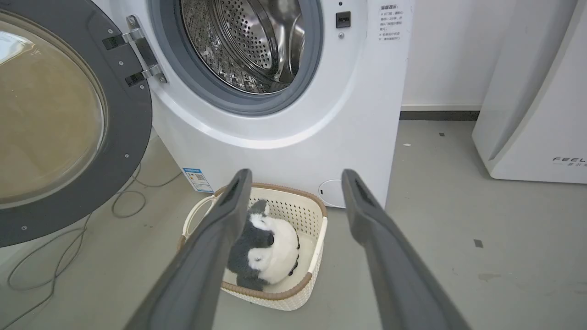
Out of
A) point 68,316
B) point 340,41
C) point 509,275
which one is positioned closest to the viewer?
point 340,41

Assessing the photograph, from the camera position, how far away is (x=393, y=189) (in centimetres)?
67.7

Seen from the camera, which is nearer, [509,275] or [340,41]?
[340,41]

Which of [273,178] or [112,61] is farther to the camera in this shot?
[273,178]

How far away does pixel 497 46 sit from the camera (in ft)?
2.243

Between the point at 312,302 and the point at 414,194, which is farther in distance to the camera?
the point at 414,194

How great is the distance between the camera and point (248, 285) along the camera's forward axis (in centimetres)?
46.2

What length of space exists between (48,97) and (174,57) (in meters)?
0.227

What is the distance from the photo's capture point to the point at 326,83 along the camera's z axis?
0.419 metres

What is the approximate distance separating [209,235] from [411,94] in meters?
0.964

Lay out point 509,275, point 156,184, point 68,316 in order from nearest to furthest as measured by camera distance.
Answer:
point 509,275
point 68,316
point 156,184

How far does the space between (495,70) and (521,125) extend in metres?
0.187

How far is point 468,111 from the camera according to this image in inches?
33.04

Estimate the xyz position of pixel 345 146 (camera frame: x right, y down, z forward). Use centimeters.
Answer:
(11.3, -3.3, 47.8)

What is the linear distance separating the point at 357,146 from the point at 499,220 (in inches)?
16.97

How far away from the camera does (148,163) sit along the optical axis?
3.390 ft

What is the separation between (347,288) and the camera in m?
0.493

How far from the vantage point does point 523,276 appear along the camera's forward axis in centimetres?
44.7

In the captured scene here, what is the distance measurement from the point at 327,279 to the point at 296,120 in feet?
1.198

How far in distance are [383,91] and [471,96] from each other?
0.663m

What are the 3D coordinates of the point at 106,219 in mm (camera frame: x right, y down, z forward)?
(-673, 207, 801)

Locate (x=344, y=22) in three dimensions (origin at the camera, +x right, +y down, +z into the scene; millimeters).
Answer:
(80, -216, 347)

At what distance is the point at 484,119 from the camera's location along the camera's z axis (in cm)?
66.7
